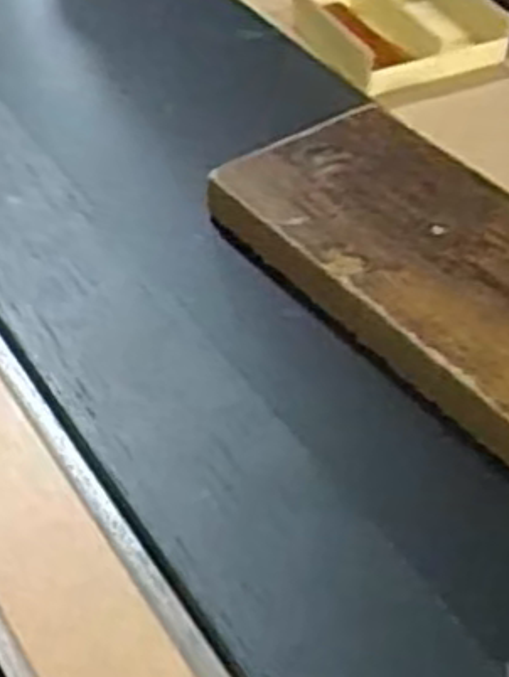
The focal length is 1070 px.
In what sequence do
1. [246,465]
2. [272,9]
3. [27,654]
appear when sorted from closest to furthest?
[27,654], [246,465], [272,9]

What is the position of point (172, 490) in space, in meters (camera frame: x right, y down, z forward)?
(-0.021, 0.039, 0.271)

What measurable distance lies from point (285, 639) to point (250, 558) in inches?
0.94

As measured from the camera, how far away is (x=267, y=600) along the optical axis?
9.71 inches

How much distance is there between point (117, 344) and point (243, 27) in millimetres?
219

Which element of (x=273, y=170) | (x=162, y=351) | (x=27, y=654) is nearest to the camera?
(x=27, y=654)

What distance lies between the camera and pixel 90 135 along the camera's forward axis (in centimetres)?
40.5

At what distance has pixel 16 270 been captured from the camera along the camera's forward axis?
33.4 centimetres

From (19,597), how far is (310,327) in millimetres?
131

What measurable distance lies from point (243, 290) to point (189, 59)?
0.488 ft

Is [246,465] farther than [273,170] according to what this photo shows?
No

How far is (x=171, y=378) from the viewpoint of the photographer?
300mm

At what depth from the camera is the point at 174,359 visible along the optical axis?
0.307 metres

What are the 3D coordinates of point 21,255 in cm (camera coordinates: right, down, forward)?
(-7.5, -2.6, 34.1)

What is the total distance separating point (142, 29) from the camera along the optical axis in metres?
0.481

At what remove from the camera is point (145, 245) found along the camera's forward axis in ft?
1.145

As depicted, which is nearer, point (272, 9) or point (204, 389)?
point (204, 389)

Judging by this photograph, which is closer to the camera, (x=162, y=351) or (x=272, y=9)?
(x=162, y=351)

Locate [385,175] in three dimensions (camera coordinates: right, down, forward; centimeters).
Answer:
(4.3, -5.4, 37.0)

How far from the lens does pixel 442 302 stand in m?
0.323

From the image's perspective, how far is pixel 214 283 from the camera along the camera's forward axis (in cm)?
34.3

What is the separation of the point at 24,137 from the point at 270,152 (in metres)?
0.090

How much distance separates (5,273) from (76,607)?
0.124 metres
